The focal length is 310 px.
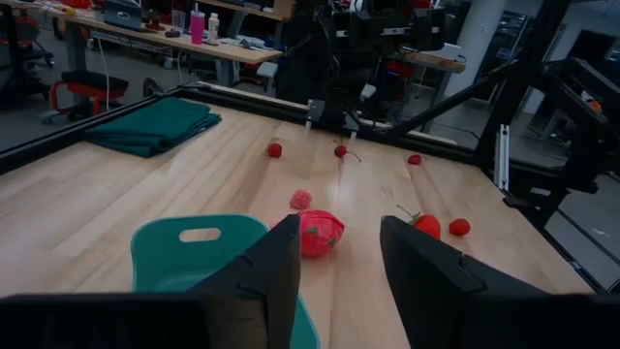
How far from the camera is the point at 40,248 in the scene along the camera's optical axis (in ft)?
0.90

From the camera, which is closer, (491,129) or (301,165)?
(301,165)

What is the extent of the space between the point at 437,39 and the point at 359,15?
0.12m

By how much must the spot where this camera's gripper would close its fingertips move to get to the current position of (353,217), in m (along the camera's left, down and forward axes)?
(-0.045, 0.035, 0.313)

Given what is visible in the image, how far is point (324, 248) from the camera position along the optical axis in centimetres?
33.1

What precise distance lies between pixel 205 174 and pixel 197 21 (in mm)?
1879

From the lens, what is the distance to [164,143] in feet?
1.63

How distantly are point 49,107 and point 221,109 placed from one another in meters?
3.02

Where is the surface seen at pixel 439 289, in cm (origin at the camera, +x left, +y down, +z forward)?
(-2.8, 2.4, 6.7)

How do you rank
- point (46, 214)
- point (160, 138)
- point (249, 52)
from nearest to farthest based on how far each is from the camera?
point (46, 214), point (160, 138), point (249, 52)

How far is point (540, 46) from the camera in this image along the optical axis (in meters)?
0.66

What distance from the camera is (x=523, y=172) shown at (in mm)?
892

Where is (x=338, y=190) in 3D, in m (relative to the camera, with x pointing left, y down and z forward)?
(-0.042, 0.021, 0.498)

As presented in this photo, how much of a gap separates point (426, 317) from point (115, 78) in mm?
3417

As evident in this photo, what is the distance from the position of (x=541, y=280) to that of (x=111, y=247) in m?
0.51

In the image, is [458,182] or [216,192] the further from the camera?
[458,182]

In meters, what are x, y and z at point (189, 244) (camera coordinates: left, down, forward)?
(0.107, 0.058, 0.271)

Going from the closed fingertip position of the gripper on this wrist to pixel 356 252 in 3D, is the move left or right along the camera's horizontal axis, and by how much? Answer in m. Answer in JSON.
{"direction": "right", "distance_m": 0.040}

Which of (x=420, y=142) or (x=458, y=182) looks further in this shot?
(x=420, y=142)

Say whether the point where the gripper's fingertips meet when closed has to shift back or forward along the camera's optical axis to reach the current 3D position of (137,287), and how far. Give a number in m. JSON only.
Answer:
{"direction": "forward", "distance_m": 0.127}

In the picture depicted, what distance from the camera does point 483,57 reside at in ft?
13.45

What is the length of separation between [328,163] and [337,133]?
19.9 cm

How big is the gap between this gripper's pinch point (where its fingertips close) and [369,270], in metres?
0.24

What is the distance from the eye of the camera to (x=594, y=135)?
734 mm

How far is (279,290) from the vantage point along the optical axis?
70 millimetres

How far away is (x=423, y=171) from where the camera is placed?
664 millimetres

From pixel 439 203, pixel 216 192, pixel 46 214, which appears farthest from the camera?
pixel 439 203
